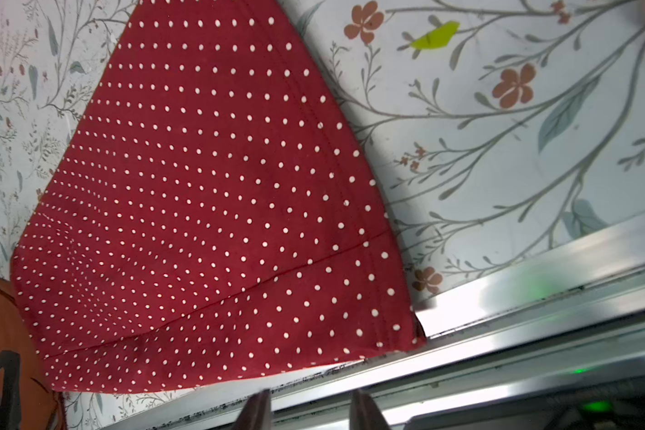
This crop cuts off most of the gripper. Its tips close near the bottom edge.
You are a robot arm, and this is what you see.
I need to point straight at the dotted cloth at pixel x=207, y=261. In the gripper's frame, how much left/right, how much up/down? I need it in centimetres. The gripper should go 8 centimetres to the left and 3 centimetres down.
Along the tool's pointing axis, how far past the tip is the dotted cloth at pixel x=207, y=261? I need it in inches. Roughly 5 inches ahead of the tips.
